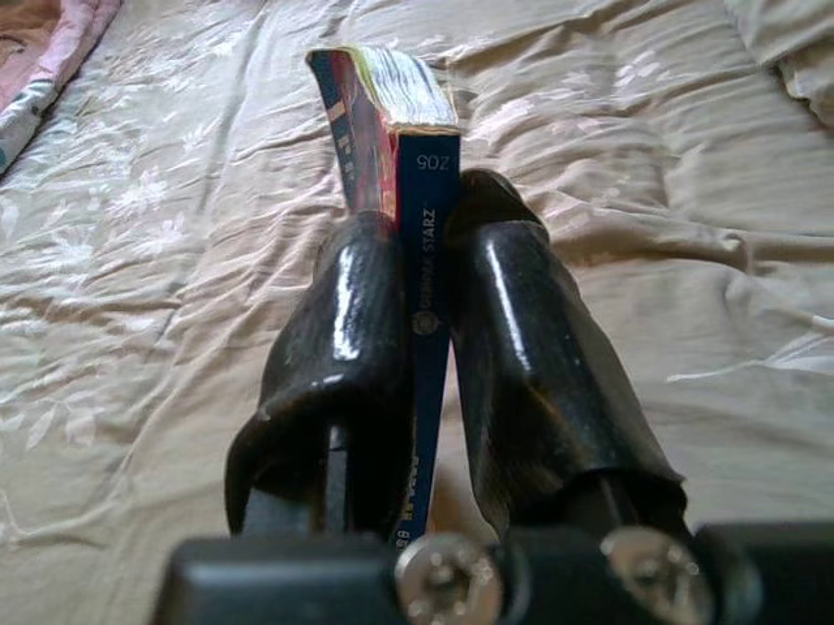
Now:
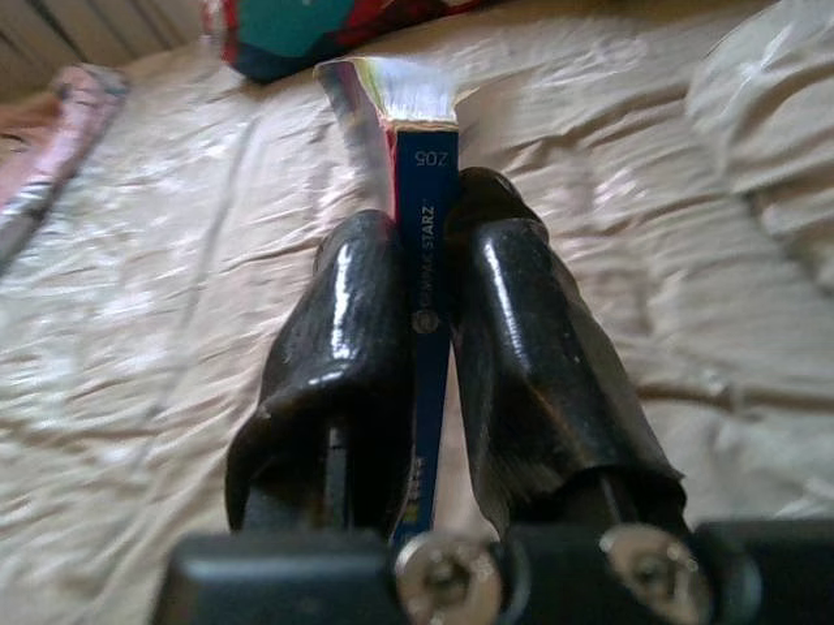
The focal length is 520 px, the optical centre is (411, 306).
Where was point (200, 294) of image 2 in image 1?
[214, 183]
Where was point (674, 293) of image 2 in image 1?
[692, 165]
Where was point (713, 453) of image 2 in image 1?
[723, 299]
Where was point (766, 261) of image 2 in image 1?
[788, 131]
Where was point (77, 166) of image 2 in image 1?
[79, 66]
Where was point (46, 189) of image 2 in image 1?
[49, 87]
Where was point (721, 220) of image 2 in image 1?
[745, 95]
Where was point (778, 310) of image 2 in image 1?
[798, 175]
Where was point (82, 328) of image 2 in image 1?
[98, 217]
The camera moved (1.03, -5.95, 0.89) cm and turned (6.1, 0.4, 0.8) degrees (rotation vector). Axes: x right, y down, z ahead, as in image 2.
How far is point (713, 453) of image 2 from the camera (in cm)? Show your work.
Same point in image 1: (723, 299)
Lens distortion: small
With the camera's turn undone = (723, 299) rotated by (-6.1, -0.4, -0.8) degrees = (720, 350)
Disparity in y = 350 - 453 = -103 px
Pixels from centre = 350 - 306 = 44 px
Depth = (focal length · move down - pixels from centre · move ahead) / disparity = (520 · (-5.95) - 44 · 0.89) / (-103) = (-3094 - 39.16) / (-103) = -3133.16 / (-103) = 30.4 cm
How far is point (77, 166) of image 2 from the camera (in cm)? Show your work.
Same point in image 1: (79, 66)
Lens distortion: small
With the camera's turn undone = (79, 66) rotated by (-6.1, -0.4, -0.8) degrees = (85, 134)
Disparity in y = 134 - 166 = -32 px
Pixels from centre = 134 - 306 = -172 px
Depth = (focal length · move down - pixels from centre · move ahead) / disparity = (520 · (-5.95) - (-172) · 0.89) / (-32) = (-3094 - (-153.08)) / (-32) = -2940.92 / (-32) = 91.9 cm
